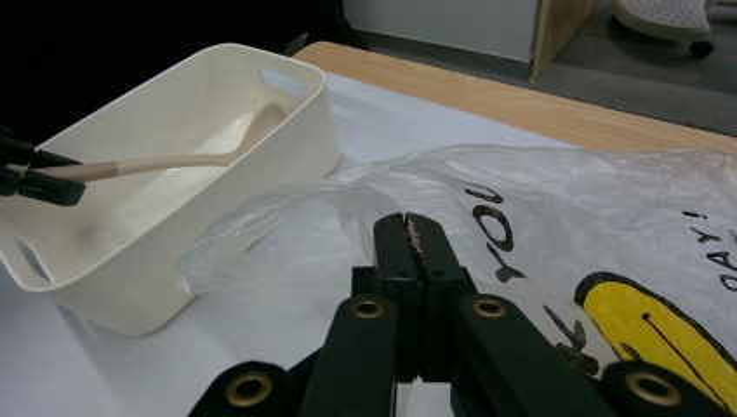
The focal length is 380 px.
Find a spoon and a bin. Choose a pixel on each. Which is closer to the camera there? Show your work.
Spoon: at (174, 160), depth ≈ 37.1 cm
Bin: at (261, 164), depth ≈ 30.0 cm
Comparison: 30.0 < 37.1
Closer: bin
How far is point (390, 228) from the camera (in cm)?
9.7
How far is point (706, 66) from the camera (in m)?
1.304
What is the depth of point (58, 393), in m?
0.283
